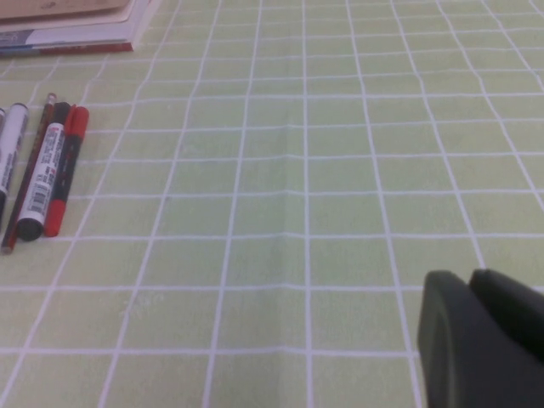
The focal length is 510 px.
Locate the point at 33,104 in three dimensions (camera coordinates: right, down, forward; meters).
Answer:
(-0.200, -0.092, 0.448)

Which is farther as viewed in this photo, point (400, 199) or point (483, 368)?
point (400, 199)

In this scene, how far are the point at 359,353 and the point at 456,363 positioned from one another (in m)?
0.18

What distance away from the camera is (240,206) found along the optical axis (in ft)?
1.10

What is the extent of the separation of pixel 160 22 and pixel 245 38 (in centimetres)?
10.8

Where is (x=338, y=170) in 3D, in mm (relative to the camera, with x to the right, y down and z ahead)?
(51, -27, 356)

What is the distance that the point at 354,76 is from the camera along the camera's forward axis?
452mm

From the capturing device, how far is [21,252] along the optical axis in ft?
1.03

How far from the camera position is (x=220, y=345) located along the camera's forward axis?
258 millimetres

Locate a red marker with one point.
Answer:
(67,166)

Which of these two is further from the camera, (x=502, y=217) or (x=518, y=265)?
(x=502, y=217)

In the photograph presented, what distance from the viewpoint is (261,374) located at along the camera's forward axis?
0.24 m

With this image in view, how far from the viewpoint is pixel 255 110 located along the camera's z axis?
1.379 ft

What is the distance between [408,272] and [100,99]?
0.30 metres

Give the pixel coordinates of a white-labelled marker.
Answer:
(42, 182)

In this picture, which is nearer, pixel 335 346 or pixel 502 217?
pixel 335 346

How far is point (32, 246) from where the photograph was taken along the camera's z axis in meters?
0.32

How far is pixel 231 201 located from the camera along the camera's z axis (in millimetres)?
339

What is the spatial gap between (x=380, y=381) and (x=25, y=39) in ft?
1.54
